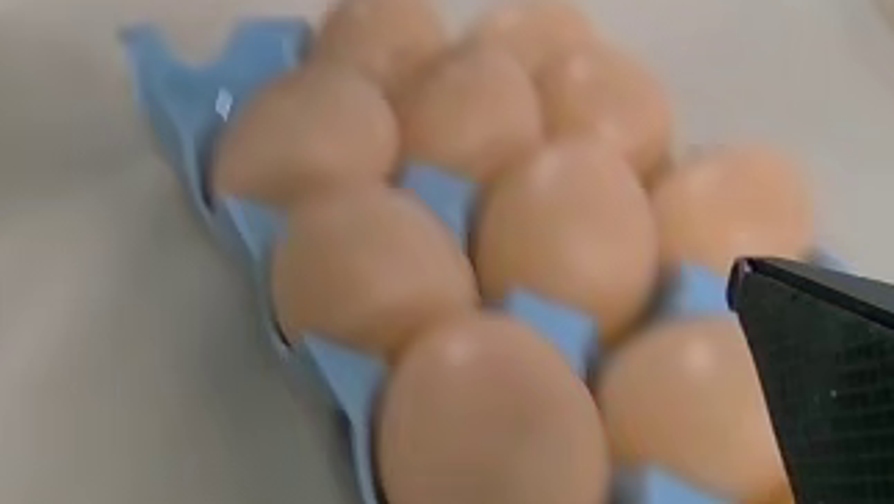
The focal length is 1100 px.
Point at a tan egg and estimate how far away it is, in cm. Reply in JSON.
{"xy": [563, 231], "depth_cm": 24.9}
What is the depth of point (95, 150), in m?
0.31
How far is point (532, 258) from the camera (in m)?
0.25
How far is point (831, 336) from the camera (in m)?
0.09
